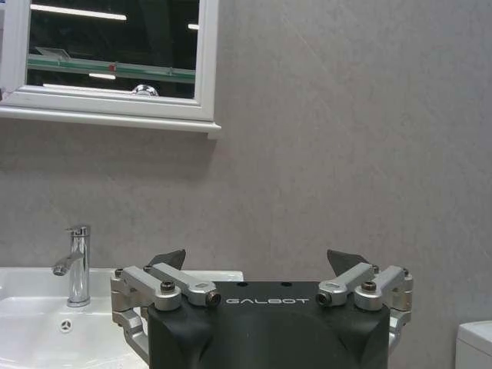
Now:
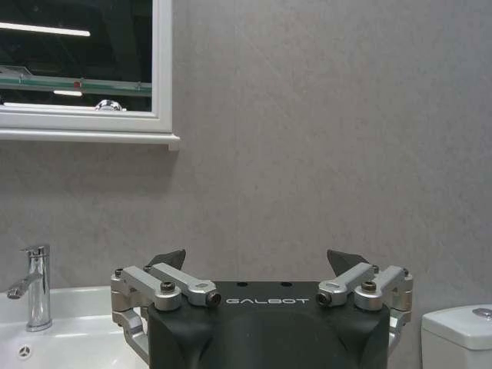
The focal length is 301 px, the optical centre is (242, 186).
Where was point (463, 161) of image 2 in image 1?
out of view
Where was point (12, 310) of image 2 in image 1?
[55, 285]
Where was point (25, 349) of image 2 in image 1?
[66, 323]
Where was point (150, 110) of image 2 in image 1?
[192, 97]
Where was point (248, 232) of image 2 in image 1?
[282, 226]
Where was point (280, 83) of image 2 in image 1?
[324, 74]
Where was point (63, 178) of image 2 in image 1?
[104, 161]
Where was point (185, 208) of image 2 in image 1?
[221, 198]
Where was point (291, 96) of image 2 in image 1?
[335, 88]
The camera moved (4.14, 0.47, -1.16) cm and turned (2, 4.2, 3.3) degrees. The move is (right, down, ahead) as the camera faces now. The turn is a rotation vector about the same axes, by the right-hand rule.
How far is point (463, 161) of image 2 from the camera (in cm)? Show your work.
Match in image 1: out of view, so can't triangulate
Depth by eye ~ 104.5 cm
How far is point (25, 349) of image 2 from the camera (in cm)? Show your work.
Match in image 1: (66, 323)
Lens distortion: small
Corrected for the turn = (66, 323) rotated by (-2, -4.2, -3.3) degrees = (41, 354)
Shift in x = 41 - 25 = 16 px
Pixels from centre = 41 - 242 = -201 px
Depth = (focal length * move right - pixels from centre * move ahead) / shift = (301 * 4.14 - (-201) * (-1.16)) / 16 = (1246.14 - 233.16) / 16 = 1012.98 / 16 = 63.3 cm
